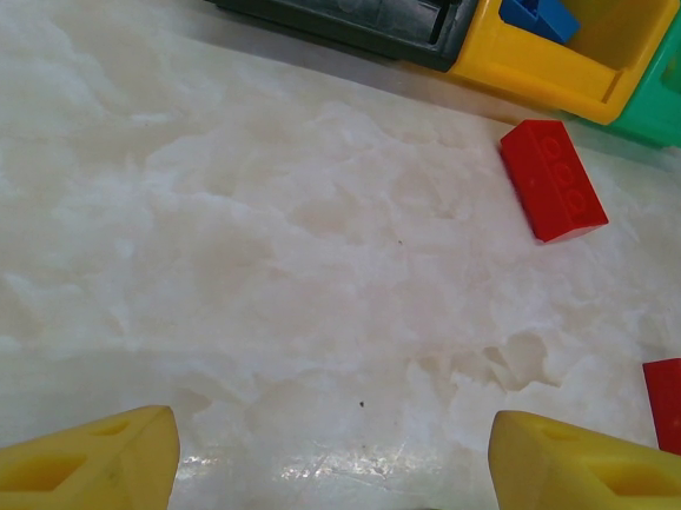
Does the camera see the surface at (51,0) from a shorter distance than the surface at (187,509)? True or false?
false

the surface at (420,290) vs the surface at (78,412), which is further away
surface at (420,290)

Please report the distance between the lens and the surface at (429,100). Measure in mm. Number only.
257

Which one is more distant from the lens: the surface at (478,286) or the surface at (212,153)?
surface at (478,286)

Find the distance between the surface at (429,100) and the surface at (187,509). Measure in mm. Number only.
223

